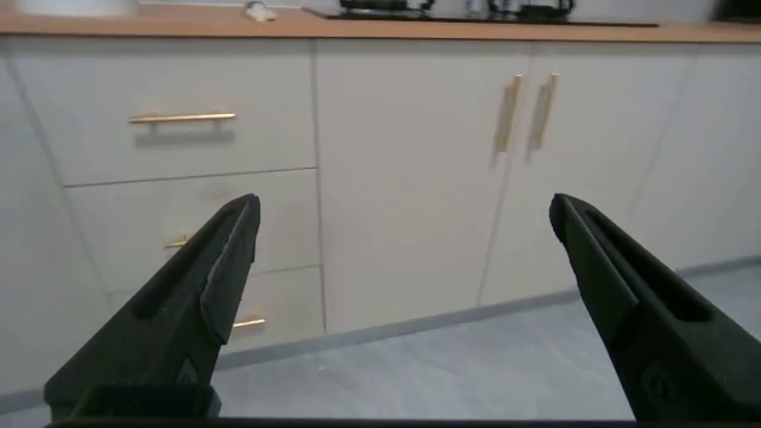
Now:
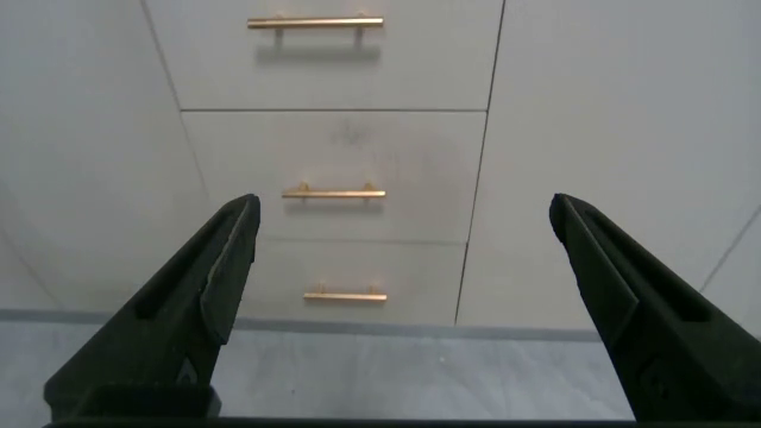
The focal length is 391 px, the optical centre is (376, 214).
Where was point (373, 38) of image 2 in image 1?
[229, 126]
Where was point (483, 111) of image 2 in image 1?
[314, 168]
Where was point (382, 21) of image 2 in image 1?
[234, 115]
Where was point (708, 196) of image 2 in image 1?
[469, 207]
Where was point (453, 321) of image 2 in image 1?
[323, 329]
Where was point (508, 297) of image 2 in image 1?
[362, 303]
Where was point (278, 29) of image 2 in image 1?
[153, 123]
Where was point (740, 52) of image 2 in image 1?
[455, 122]
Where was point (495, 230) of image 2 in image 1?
[340, 251]
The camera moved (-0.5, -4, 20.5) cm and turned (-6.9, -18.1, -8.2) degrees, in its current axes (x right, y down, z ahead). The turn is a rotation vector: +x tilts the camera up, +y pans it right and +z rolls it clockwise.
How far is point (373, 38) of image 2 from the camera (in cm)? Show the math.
Match in image 1: (229, 126)
Lens distortion: small
With the camera's turn undone = (229, 126) rotated by (6.9, 18.1, 8.2) degrees = (373, 70)
Shift in y = 70 - 38 = 32 px
Pixels from centre = 70 - 214 = -144 px
Depth = (focal length · move down - pixels from centre · move ahead) / shift = (391 · (-4) - (-144) · 20.5) / 32 = (-1564 - (-2952)) / 32 = 1388 / 32 = 43.4 cm
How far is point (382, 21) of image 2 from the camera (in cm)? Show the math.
Match in image 1: (234, 115)
Lens distortion: small
With the camera's turn undone = (234, 115) rotated by (6.9, 18.1, 8.2) degrees = (378, 60)
Shift in y = 60 - 21 = 39 px
Pixels from centre = 60 - 214 = -154 px
Depth = (focal length · move down - pixels from centre · move ahead) / shift = (391 · (-4) - (-154) · 20.5) / 39 = (-1564 - (-3157)) / 39 = 1593 / 39 = 40.8 cm
